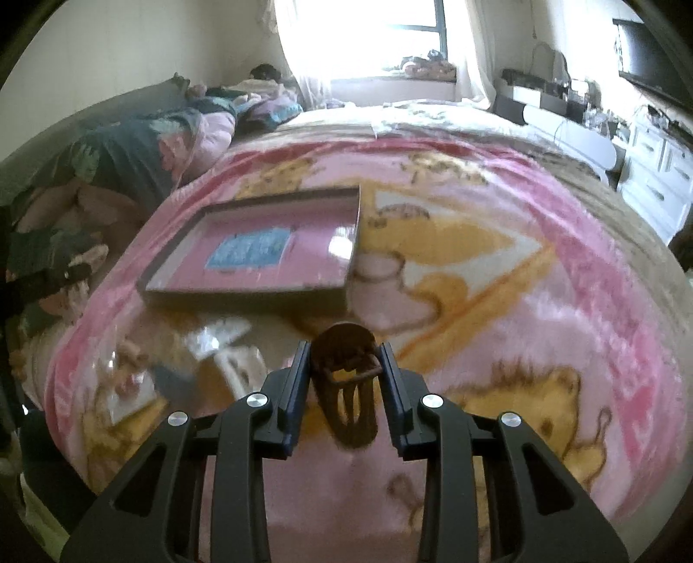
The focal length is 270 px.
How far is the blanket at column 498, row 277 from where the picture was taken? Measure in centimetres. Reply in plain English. The camera sees the blanket at column 498, row 277 at a depth of 27.2 centimetres.
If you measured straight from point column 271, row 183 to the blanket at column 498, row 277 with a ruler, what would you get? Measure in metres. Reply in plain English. The direct distance between point column 271, row 183 and the blanket at column 498, row 277 works out to 0.494 metres.
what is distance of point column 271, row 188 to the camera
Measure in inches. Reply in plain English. Point column 271, row 188 is at a depth of 21.0 inches.
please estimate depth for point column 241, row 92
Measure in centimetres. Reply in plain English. The camera is separated from point column 241, row 92 by 164.0 centimetres.
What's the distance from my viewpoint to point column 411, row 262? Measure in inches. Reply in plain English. Point column 411, row 262 sits 12.3 inches from the camera.
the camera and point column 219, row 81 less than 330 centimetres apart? Yes
